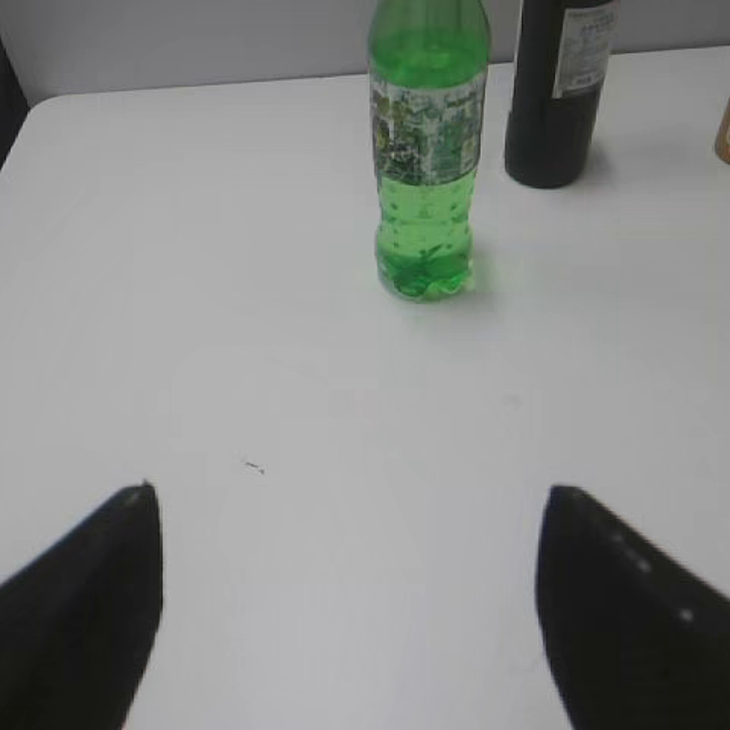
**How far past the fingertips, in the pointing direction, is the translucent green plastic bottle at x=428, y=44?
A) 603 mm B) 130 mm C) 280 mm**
C

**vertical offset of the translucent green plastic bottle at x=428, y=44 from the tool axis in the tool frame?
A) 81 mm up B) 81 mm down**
A

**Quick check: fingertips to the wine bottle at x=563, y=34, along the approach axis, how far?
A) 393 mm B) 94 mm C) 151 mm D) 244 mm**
A

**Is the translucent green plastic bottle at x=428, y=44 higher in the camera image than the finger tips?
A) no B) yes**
B

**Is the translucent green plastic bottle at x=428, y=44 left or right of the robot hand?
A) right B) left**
A

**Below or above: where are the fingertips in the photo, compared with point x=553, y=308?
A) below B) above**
A

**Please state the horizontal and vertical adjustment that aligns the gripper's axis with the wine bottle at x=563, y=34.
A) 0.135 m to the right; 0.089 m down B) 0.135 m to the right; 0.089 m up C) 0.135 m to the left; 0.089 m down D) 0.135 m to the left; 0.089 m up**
B

